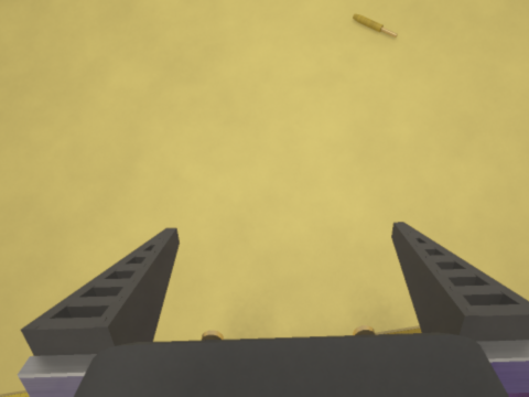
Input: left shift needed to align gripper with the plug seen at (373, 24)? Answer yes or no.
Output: No
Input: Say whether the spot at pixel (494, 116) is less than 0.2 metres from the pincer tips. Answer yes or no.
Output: No
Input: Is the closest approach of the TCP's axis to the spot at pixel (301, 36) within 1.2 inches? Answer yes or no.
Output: No
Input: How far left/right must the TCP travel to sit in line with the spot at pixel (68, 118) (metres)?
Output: 0.228 metres to the left
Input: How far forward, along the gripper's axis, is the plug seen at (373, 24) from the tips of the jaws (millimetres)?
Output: 300 millimetres
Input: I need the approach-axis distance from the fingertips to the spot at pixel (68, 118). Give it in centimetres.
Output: 27.3 centimetres
